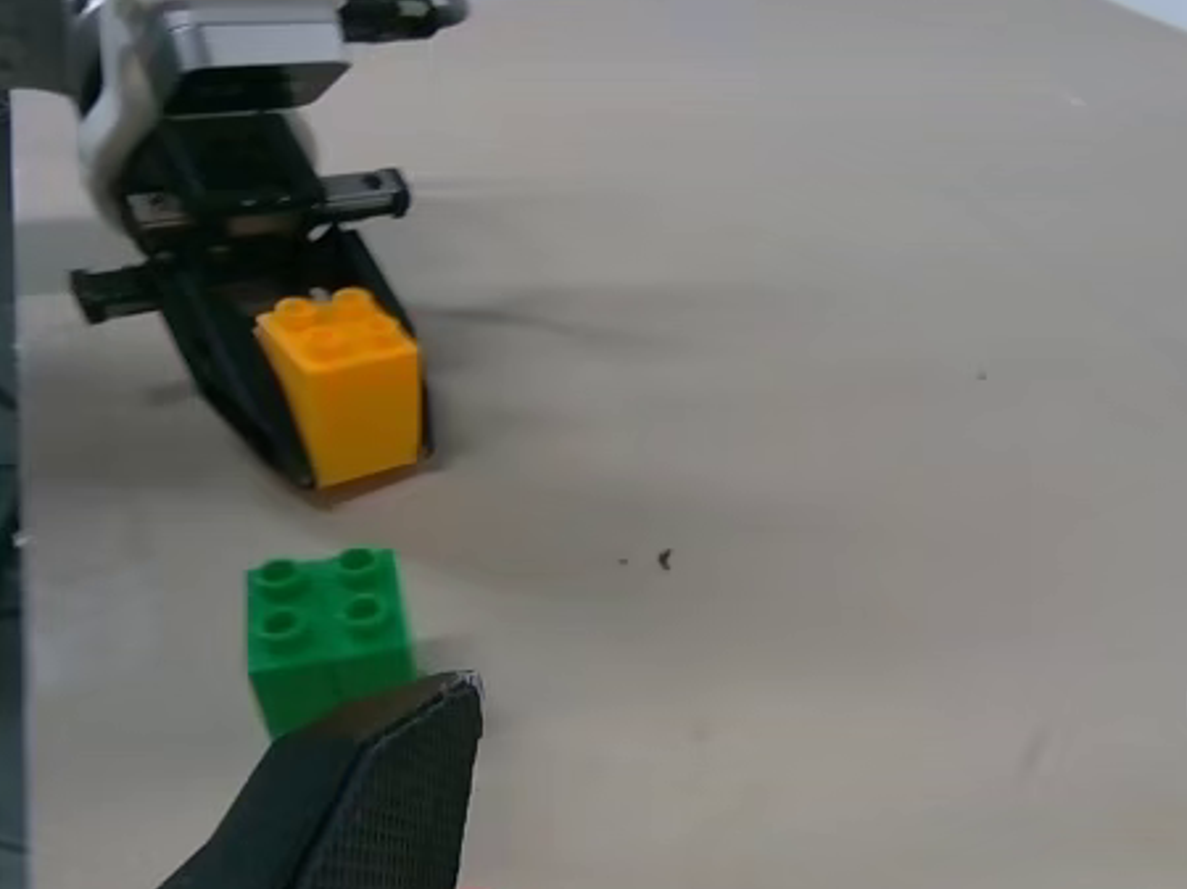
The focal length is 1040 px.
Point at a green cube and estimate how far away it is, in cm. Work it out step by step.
Pixel: (328, 623)
Edges: (250, 652), (405, 622)
Size in pixels = √((405 − 250)² + (652 − 622)²) = 158 px
Actual size ≈ 3.0 cm
Distance from the camera = focal length × actual size / size in pixels = 1040 × 3.0 / 158 = 19.7 cm
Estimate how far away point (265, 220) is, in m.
0.30
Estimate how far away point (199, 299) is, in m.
0.29
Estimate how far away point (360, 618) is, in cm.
21.3
